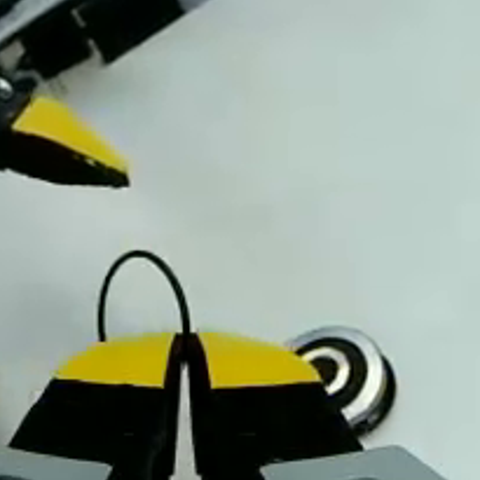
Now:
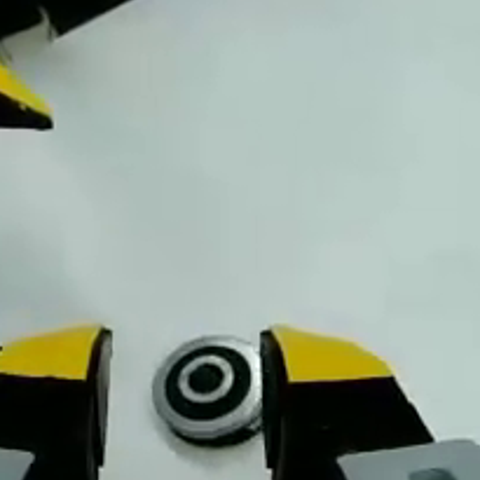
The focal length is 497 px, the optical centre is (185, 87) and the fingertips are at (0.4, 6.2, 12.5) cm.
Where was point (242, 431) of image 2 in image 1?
[360, 423]
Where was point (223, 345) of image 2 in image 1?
[334, 336]
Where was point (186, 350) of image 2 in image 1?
[296, 345]
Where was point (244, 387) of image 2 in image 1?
[361, 375]
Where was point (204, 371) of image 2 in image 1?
[319, 364]
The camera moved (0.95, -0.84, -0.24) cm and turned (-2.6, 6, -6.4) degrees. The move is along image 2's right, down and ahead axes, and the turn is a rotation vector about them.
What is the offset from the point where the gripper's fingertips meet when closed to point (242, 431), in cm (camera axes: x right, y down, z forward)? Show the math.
Same point in image 1: (360, 423)
Lens distortion: too large to triangulate
Estimated depth ≈ 14.3 cm
Right of the camera ≈ 2.0 cm
Down from the camera ≈ 12.1 cm
Offset = (right, down, depth) − fingertips = (2.0, 12.1, 14.3) − (0.4, 6.2, 12.5) = (1.6, 5.9, 1.8) cm
Between the fingers? no
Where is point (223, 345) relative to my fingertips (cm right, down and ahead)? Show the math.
Same point in image 1: (334, 336)
Lens distortion: too large to triangulate
Estimated depth ≈ 16.1 cm
Right of the camera ≈ 1.4 cm
Down from the camera ≈ 9.3 cm
Offset = (right, down, depth) − fingertips = (1.4, 9.3, 16.1) − (0.4, 6.2, 12.5) = (1.0, 3.1, 3.6) cm
Between the fingers? no
